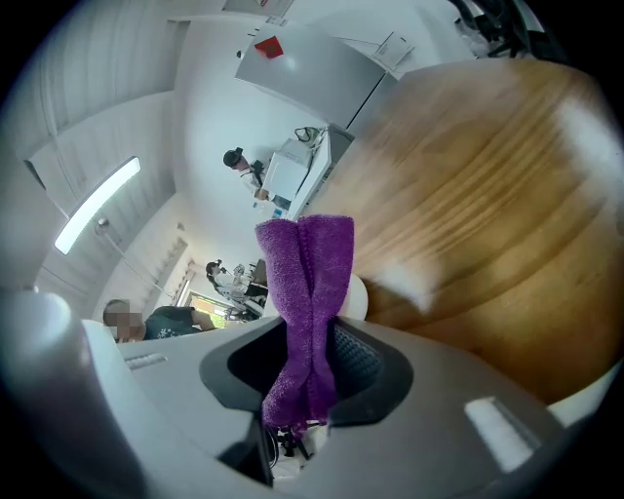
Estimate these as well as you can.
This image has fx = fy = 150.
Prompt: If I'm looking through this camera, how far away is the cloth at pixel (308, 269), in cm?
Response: About 9.5 centimetres

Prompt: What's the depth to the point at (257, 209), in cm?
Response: About 79.5 centimetres

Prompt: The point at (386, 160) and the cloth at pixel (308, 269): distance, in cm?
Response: About 25.1 centimetres

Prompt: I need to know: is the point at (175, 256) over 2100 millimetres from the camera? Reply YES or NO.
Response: YES

